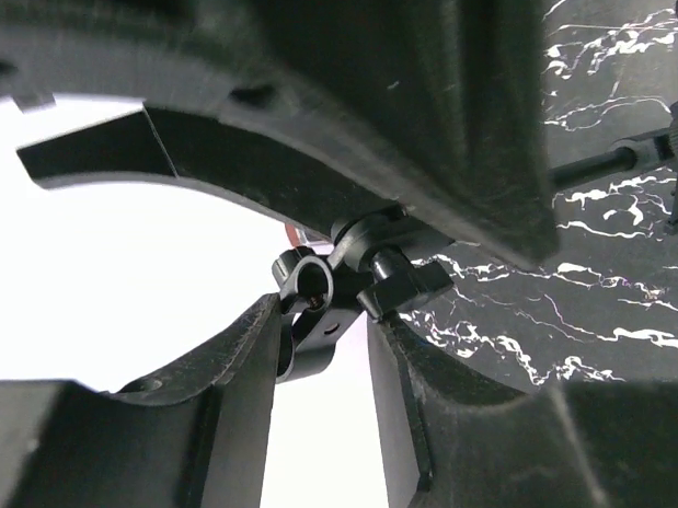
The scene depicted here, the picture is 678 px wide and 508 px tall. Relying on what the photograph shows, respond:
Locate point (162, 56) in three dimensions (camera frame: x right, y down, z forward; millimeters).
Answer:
(-21, -23, 50)

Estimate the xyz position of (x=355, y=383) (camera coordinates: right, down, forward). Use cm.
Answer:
(2.7, 21.6, 71.6)

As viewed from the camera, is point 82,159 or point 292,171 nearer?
point 82,159

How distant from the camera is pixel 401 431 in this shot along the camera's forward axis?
3.40 inches

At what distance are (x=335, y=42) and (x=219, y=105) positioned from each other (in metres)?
0.019

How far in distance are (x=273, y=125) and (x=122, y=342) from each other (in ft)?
1.752

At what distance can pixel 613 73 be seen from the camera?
0.339 meters

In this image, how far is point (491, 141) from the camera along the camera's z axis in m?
0.087

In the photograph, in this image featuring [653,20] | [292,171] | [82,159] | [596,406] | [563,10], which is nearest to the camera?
[596,406]

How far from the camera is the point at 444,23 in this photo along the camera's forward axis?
0.075 m

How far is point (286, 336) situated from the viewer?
0.145 m

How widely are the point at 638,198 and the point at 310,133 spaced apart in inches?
14.75

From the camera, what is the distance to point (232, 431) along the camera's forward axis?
76 mm

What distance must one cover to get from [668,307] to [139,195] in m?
0.554

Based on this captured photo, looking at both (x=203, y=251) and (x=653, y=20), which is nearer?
(x=653, y=20)

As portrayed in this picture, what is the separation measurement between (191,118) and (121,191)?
43.9cm

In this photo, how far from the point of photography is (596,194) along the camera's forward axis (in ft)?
1.229

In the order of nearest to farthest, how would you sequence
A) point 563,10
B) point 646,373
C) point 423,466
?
point 423,466
point 563,10
point 646,373

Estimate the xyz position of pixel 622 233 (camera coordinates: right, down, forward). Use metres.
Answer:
(0.241, -0.017, 0.366)

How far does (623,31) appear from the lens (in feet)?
1.068

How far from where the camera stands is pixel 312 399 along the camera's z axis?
26.50 inches

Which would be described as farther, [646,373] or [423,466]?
[646,373]
